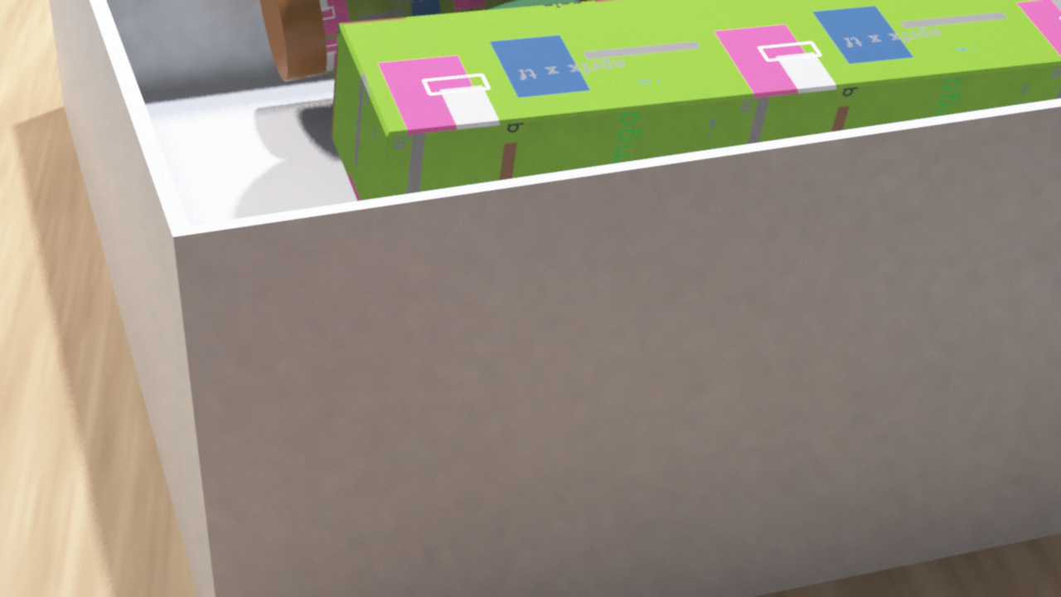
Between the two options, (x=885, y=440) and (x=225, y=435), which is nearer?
(x=225, y=435)

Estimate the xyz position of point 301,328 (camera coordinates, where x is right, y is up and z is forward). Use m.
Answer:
(-0.049, -0.006, 0.433)

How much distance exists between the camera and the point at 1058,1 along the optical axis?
25.06 inches

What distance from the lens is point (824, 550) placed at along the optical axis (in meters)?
0.50

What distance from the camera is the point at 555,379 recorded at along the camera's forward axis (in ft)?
1.50

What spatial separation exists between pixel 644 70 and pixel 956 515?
0.451 feet

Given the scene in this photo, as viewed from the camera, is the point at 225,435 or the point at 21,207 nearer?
the point at 225,435

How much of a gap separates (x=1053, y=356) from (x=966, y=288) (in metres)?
0.03

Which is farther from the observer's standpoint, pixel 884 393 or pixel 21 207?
pixel 21 207

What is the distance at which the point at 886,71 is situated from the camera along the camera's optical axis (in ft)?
1.65

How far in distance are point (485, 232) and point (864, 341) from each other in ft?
0.33

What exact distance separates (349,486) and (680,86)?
0.12 meters

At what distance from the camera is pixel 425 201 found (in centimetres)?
42.9

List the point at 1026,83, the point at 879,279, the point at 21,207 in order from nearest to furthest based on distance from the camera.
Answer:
the point at 879,279
the point at 1026,83
the point at 21,207

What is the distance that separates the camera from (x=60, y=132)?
0.79 m

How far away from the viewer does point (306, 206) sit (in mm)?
712

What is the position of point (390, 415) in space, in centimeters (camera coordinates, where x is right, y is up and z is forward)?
(-3.1, -2.6, 44.9)

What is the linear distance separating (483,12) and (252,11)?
333 mm

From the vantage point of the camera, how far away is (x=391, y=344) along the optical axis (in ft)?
1.45

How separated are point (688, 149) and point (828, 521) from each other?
9.8cm

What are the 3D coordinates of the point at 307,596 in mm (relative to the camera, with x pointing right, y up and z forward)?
(-51, -68, 463)

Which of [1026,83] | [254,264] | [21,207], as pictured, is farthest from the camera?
[21,207]

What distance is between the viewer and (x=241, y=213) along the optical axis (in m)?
0.71
